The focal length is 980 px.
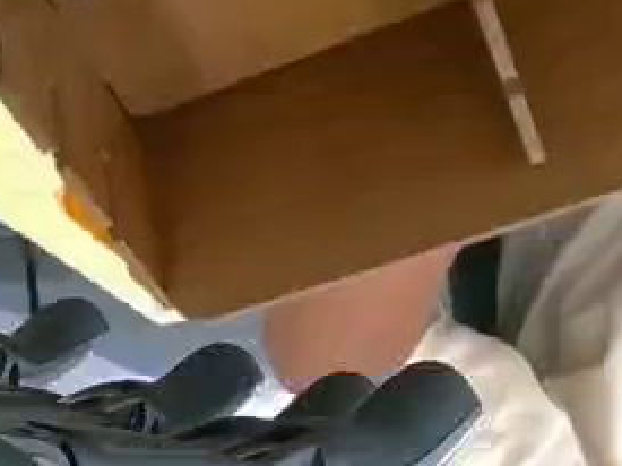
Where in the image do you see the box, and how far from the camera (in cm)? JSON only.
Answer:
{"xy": [582, 134], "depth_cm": 23.5}

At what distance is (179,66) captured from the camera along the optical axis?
0.857 ft

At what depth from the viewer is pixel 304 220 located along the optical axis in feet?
0.816

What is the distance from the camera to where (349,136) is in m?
0.253

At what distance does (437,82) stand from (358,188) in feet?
0.111

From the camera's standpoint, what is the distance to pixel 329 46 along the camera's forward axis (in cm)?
26.3

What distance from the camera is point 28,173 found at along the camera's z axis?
44.0 cm

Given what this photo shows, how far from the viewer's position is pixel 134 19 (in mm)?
248

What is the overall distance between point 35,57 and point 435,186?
0.328ft

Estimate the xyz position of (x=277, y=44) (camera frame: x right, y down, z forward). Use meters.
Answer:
(-0.010, -0.051, 0.261)

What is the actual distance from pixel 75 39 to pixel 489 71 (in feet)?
0.345

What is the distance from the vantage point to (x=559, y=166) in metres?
0.234

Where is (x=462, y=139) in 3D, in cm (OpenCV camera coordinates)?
(3.6, -2.3, 24.4)

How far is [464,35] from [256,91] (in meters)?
0.057

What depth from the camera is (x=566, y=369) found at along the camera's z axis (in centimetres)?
73.2
